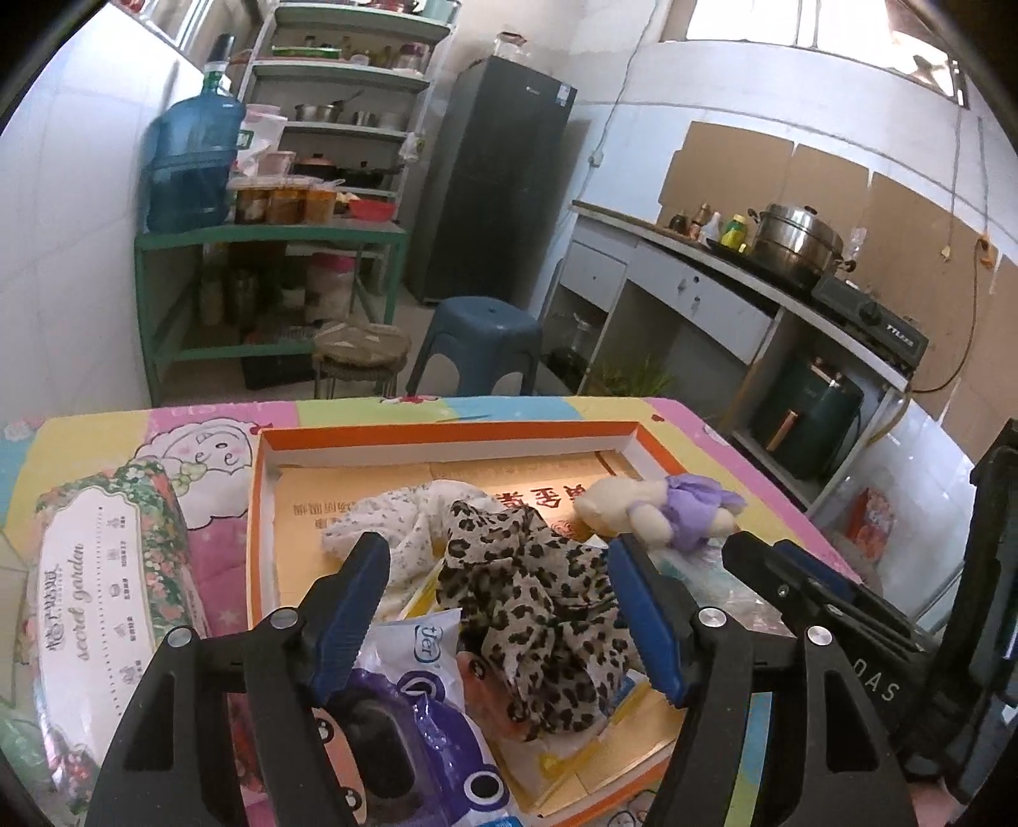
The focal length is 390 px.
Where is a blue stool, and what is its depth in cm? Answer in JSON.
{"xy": [478, 343], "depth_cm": 98.7}
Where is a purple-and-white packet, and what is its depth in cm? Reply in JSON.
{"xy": [419, 686], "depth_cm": 10.3}
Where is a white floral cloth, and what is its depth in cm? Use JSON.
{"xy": [395, 516], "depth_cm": 18.0}
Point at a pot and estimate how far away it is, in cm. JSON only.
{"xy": [794, 235], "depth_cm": 69.0}
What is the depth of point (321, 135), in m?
1.513
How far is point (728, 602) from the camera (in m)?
0.173
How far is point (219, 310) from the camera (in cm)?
133.9
